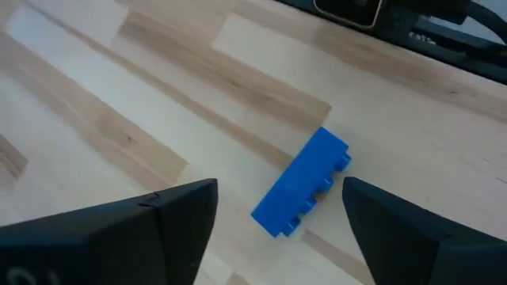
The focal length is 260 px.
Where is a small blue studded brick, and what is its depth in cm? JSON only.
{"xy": [303, 184], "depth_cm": 14.5}
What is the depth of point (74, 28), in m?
0.267
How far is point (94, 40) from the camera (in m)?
0.255
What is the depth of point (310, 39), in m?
0.190
